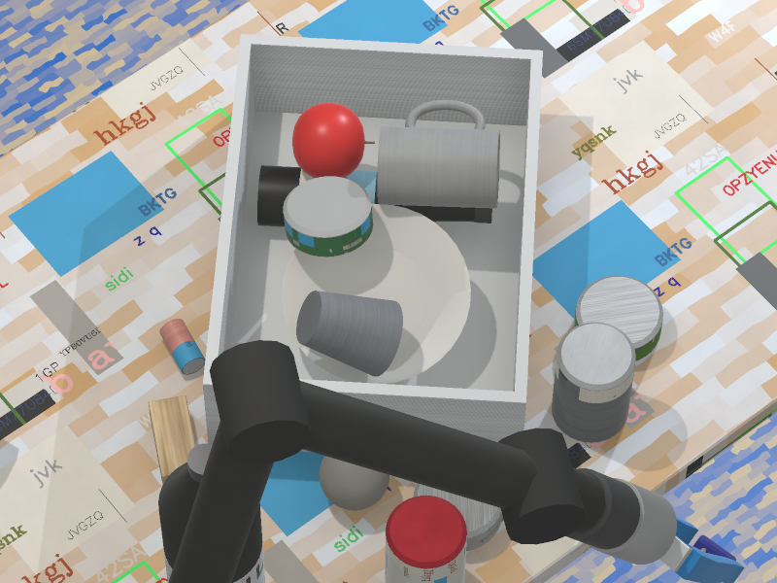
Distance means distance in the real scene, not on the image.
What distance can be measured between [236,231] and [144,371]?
0.163m

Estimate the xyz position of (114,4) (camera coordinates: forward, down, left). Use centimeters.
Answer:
(443.7, -40.1, 38.3)

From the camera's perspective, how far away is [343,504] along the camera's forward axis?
9.754 ft

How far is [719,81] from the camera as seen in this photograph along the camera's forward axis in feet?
10.719

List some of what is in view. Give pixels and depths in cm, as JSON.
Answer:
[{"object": "cup", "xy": [352, 329], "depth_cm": 297.6}, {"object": "can", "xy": [425, 542], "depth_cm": 286.8}]

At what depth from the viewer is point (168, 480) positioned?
2750 millimetres

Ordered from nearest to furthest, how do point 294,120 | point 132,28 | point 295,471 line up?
point 295,471 < point 294,120 < point 132,28

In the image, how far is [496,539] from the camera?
299.2 cm

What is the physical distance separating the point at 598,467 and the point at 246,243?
16.70 inches

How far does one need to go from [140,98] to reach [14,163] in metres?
0.148

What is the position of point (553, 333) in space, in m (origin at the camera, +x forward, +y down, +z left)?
(3.110, 0.041, -0.161)

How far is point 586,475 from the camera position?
255.4cm

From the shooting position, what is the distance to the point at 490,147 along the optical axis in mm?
3040

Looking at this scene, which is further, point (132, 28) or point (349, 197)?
point (132, 28)

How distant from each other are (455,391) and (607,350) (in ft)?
0.500

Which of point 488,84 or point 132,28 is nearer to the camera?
point 488,84

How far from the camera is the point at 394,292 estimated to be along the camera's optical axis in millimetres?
3074

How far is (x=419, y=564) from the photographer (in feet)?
9.377
